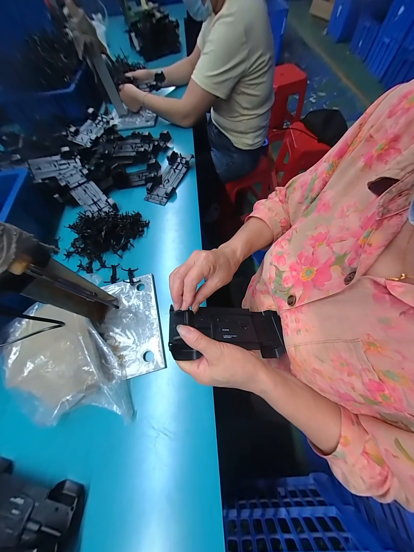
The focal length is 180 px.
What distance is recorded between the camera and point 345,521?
1.349ft

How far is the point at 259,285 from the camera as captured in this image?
0.35 metres

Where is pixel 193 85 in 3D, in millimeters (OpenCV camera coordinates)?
(-41, -587, 568)

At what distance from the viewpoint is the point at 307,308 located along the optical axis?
0.23 m

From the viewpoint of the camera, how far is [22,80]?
0.65m

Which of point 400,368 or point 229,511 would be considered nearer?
point 400,368

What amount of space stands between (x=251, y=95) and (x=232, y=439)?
1201 millimetres

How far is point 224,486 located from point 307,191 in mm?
802

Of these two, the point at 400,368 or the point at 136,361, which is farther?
the point at 136,361

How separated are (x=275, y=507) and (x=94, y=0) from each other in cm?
279.2

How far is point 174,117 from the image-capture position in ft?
2.07

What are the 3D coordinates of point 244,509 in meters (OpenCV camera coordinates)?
(0.094, 0.583, 0.461)

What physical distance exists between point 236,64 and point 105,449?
95.6cm

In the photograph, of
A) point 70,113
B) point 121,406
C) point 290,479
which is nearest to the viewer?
point 121,406

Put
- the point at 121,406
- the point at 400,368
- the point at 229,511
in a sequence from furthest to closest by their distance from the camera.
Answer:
the point at 229,511, the point at 121,406, the point at 400,368

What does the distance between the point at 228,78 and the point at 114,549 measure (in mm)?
1022

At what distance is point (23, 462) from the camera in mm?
276

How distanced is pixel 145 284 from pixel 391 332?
14.98 inches

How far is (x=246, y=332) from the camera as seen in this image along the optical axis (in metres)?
0.28

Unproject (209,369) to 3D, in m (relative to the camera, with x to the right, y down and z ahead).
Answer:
(0.002, 0.115, 0.227)

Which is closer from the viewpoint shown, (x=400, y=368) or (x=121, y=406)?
(x=400, y=368)

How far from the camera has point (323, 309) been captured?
206mm

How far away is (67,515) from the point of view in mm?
242
